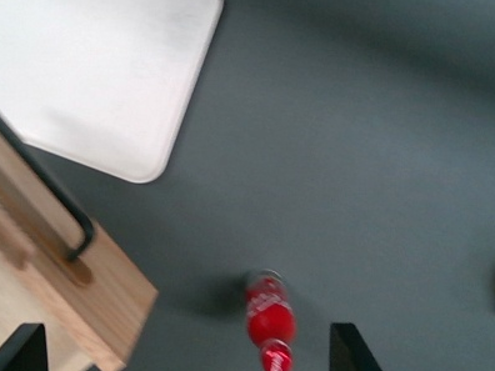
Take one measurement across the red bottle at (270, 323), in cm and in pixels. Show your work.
Actual span ≈ 5.2 cm
Endpoints: (246, 323), (295, 323)
Apparent span = 295 - 246 = 49 px
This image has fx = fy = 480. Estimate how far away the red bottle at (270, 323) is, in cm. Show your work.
Depth = focal length * actual span / apparent span = 480 * 5.2 / 49 = 50.9 cm
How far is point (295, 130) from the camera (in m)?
0.60
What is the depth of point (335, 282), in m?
0.63
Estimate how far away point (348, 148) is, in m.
0.60
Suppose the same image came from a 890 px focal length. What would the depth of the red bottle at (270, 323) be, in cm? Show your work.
Depth = focal length * actual span / apparent span = 890 * 5.2 / 49 = 94.4 cm
